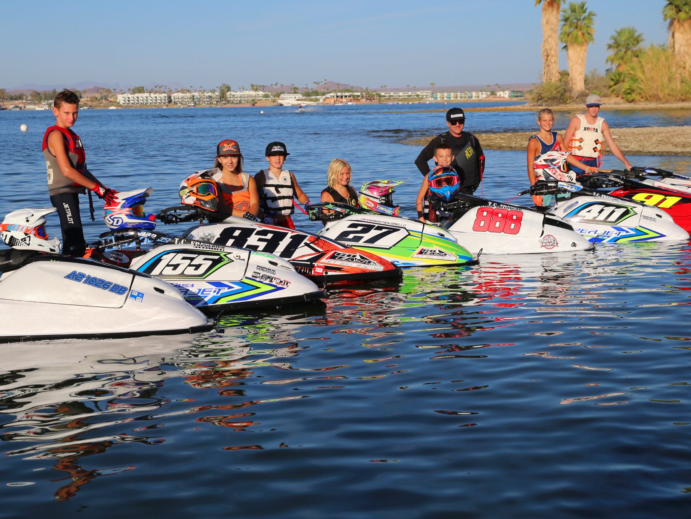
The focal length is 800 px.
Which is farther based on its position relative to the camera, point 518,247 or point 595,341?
point 518,247

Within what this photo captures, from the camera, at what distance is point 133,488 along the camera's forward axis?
4.63 meters

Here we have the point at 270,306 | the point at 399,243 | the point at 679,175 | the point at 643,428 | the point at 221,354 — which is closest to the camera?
the point at 643,428

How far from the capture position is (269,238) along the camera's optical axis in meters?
10.3

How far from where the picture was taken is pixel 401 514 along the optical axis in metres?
4.36

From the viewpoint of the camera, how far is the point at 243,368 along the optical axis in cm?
698

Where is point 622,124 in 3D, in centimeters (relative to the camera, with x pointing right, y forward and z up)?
(1673, 4976, 818)

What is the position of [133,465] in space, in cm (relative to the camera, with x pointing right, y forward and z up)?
(-132, 494, -128)

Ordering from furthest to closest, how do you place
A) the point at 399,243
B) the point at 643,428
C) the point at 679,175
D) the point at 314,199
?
the point at 314,199, the point at 679,175, the point at 399,243, the point at 643,428

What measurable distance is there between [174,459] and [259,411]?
100cm

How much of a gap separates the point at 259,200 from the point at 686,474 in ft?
23.8

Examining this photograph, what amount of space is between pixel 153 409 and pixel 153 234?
3.86 m

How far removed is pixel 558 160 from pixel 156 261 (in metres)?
7.45

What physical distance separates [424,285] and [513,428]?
193 inches

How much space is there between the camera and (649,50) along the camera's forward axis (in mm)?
78181

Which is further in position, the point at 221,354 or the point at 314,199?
the point at 314,199

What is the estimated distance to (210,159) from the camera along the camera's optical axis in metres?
37.3

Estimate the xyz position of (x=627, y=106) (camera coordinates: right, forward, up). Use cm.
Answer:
(2615, 7652, 1424)

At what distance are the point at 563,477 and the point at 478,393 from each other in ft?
5.05

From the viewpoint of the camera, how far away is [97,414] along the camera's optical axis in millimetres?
5794

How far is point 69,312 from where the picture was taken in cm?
760

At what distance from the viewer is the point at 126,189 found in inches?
974

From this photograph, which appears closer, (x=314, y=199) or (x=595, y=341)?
(x=595, y=341)
